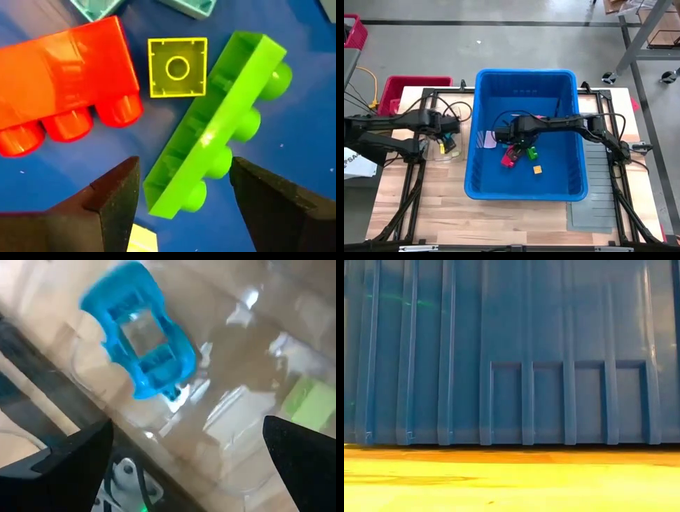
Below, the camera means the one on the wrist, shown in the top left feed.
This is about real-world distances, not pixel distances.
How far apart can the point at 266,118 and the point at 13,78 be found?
0.548 ft

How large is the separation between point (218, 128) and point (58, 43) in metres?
0.099

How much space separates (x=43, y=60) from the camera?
11.5 centimetres

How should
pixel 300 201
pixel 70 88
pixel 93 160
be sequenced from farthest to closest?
pixel 93 160, pixel 70 88, pixel 300 201

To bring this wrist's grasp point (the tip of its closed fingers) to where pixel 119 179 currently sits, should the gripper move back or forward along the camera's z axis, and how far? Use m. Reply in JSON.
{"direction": "back", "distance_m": 0.030}

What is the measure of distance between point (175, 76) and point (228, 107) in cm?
3.7

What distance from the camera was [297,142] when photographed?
18.3 centimetres

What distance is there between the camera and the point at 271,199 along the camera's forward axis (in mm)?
72

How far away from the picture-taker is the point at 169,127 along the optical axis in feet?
0.546

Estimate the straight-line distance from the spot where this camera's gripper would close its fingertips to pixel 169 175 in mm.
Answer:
44

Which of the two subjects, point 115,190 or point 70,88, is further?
point 70,88

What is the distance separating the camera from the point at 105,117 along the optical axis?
0.449 ft

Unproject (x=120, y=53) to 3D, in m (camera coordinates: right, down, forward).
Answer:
(-0.025, -0.039, 0.119)

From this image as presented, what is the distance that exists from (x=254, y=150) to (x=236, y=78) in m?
0.077

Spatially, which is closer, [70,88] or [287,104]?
[70,88]

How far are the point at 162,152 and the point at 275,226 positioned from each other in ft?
0.340

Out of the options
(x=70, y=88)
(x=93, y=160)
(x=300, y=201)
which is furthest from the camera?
(x=93, y=160)

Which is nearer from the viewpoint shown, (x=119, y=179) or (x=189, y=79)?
(x=119, y=179)

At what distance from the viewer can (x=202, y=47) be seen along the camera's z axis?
0.131 metres

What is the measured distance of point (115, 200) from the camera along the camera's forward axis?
6.9 cm

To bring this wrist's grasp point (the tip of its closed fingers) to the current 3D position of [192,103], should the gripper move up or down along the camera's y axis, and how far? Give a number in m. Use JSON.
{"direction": "up", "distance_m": 0.035}

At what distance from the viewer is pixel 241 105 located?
5.30 inches

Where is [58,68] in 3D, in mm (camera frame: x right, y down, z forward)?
(-58, -30, 118)

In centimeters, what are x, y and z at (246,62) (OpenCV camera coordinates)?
(4.4, -3.5, 12.6)

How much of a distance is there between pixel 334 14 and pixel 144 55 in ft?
0.410

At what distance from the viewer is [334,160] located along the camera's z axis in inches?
7.65

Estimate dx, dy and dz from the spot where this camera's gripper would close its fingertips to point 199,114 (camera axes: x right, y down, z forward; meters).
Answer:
(0.011, -0.026, 0.039)
